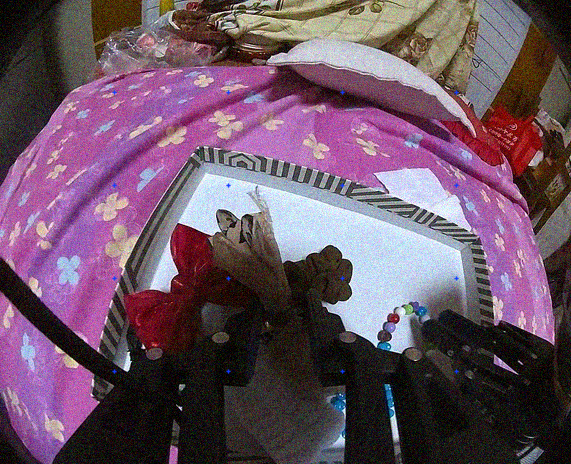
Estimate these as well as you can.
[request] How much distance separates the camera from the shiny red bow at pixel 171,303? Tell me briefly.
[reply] Roughly 12.1 cm from the viewpoint.
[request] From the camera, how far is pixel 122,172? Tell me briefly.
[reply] Depth: 19.3 cm.
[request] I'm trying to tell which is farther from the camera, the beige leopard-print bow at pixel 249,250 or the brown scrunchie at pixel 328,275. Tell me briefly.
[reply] The brown scrunchie.
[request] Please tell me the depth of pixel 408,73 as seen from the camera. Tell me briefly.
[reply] Approximately 25.2 cm.
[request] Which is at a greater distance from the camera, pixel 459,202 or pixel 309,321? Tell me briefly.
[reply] Pixel 459,202, I'd say.
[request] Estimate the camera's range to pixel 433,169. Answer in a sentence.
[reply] It's roughly 29.8 cm from the lens.
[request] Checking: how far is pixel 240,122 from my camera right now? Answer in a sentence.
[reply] I'd estimate 23.3 cm.
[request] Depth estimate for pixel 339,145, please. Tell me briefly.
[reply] 27.1 cm.
